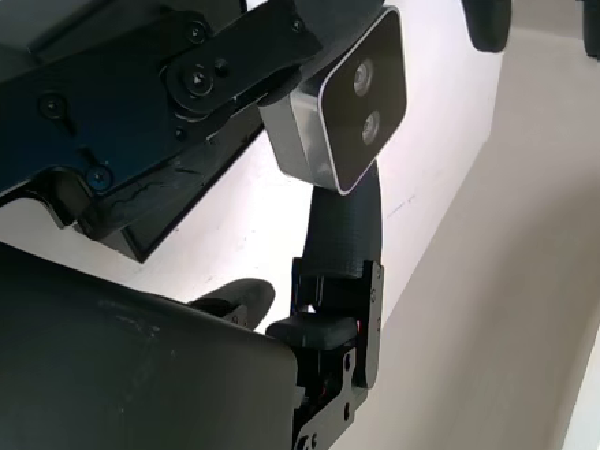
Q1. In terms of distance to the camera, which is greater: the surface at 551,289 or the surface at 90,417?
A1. surface at 551,289

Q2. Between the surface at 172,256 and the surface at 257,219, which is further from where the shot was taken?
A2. surface at 257,219

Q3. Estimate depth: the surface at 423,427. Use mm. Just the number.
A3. 640

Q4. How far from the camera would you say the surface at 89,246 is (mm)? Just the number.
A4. 211

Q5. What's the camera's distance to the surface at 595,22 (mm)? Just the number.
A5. 238

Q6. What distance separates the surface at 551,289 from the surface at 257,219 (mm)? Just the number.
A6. 540

